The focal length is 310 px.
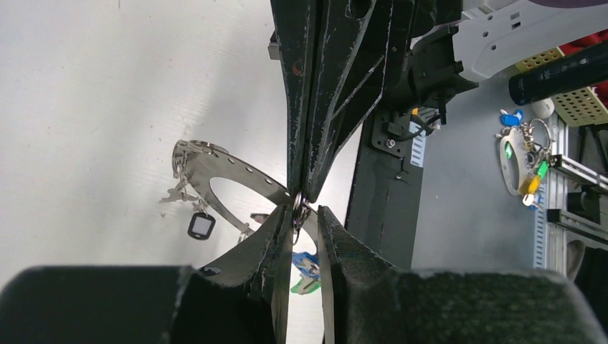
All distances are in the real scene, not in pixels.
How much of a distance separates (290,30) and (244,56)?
308 mm

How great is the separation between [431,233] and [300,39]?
46.7 cm

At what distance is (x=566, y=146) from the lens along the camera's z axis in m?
0.743

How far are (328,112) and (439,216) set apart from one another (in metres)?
0.463

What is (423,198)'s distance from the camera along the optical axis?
0.515 metres

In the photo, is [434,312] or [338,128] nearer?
[434,312]

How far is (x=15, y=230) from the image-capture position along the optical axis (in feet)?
0.943

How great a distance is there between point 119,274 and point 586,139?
3.405m

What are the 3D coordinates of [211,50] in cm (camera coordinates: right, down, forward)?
(-12.1, -15.6, 38.9)

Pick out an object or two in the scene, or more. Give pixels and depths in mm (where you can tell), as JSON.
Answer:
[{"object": "black tag", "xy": [201, 226], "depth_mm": 357}, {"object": "table", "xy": [86, 107], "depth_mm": 324}, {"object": "keyring", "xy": [236, 170]}]

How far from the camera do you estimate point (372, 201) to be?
46.8cm

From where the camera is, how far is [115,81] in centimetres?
33.9

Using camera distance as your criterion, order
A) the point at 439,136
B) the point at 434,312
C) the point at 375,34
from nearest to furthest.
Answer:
the point at 434,312, the point at 375,34, the point at 439,136

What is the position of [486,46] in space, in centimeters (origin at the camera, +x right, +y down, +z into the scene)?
(20.5, -14.8, 35.4)

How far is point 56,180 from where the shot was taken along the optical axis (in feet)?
1.001

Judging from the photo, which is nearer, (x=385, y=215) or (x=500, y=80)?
(x=385, y=215)

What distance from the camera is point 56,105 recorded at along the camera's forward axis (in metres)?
0.313

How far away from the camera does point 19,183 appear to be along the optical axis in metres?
0.293
